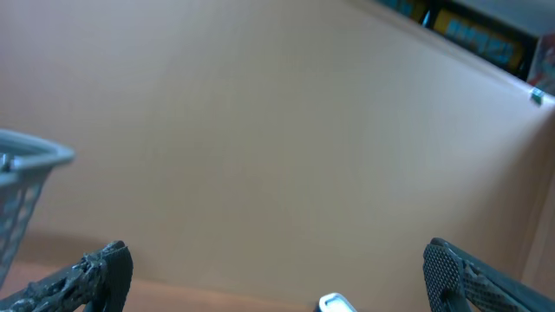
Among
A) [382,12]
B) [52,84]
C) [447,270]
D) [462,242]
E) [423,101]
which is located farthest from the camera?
[462,242]

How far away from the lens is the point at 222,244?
64.2cm

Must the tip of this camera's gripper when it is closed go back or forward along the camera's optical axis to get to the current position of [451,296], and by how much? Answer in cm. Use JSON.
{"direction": "back", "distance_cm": 1.7}

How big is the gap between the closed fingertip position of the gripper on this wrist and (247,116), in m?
0.547

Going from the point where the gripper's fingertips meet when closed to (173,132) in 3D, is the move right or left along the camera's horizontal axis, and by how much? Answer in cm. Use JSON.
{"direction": "left", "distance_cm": 21.9}

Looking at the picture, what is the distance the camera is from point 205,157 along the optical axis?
2.006ft

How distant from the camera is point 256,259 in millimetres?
665

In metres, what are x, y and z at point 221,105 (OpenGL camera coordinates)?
(-0.123, 0.111, -0.607)

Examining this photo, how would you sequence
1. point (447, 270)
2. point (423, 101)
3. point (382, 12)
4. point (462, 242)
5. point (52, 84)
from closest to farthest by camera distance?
point (447, 270) < point (52, 84) < point (382, 12) < point (423, 101) < point (462, 242)

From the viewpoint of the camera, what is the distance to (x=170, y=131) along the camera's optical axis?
0.589 meters

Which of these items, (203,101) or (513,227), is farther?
(513,227)

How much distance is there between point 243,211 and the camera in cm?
64.5

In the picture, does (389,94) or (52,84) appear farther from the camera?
(389,94)

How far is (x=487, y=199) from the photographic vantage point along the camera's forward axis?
81.6 cm

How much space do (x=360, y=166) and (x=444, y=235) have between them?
343 mm

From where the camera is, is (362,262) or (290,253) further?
(362,262)

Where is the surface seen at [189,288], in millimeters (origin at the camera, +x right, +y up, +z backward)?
(-201, -296, -631)

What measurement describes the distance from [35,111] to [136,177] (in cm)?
21.7

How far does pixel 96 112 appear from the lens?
0.552 metres

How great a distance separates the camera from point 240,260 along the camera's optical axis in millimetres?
657

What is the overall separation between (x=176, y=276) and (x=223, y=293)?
4.48 inches

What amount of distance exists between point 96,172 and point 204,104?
255 mm

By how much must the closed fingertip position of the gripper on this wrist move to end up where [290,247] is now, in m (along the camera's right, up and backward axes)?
(0.031, -0.186, -0.588)

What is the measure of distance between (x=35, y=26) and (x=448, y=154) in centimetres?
97.6

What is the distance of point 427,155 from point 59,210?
866 millimetres

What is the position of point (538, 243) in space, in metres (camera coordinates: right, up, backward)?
(0.806, -0.271, -0.865)

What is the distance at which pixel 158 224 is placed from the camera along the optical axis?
1.981ft
